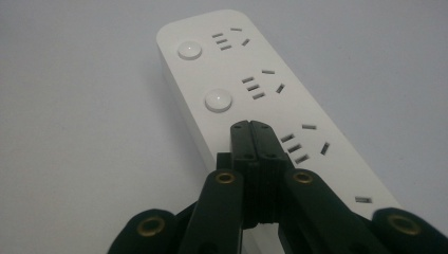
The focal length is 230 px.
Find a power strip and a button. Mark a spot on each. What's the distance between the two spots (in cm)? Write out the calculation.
Power strip: at (234, 83), depth ≈ 13.2 cm
Button: at (218, 97), depth ≈ 12.4 cm
Offset in the image plane ≈ 1.3 cm
Depth offset = 13.2 - 12.4 = 0.8 cm
Total distance = sqrt(offset in the image plane^2 + depth offset^2) = sqrt(1.3^2 + 0.8^2) = 1.5 cm
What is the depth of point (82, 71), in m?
0.172
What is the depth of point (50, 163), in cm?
13.6
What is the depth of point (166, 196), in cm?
13.0
